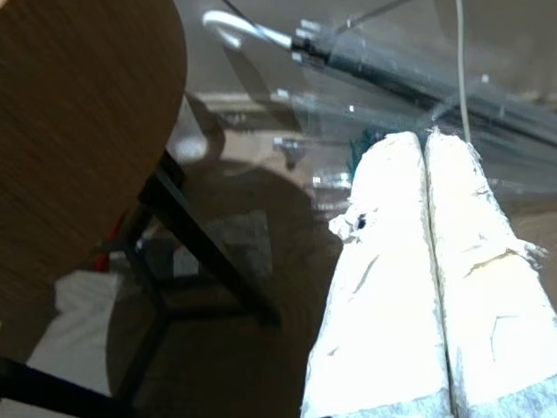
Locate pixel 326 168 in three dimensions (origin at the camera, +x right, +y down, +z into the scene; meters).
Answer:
(0.073, -0.060, 0.842)

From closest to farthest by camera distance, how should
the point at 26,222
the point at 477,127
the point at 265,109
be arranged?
the point at 26,222
the point at 477,127
the point at 265,109

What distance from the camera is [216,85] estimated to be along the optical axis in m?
0.89

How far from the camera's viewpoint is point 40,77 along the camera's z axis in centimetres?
29.6

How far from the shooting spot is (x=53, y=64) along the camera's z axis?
301 mm

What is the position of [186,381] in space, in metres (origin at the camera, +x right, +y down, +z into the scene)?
(-0.117, 0.225, 0.778)

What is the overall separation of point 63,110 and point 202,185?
1.964ft

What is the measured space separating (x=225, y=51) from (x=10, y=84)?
544 millimetres

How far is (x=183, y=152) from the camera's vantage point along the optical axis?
95.0 centimetres

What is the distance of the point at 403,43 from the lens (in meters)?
0.73

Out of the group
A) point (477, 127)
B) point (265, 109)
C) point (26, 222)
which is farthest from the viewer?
point (265, 109)

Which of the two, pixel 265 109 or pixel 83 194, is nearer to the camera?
pixel 83 194

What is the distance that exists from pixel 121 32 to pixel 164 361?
0.55 meters

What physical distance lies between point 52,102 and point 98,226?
0.09 m

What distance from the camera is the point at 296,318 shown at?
779 mm

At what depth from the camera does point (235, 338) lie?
78.5cm

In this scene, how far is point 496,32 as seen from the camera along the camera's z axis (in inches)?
27.16

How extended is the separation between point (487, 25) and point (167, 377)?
618mm

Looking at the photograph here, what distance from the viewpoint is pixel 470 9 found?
0.66 m

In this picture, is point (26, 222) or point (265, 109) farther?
point (265, 109)

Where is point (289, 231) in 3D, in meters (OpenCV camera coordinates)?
(0.018, 0.034, 0.841)

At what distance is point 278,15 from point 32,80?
1.615ft
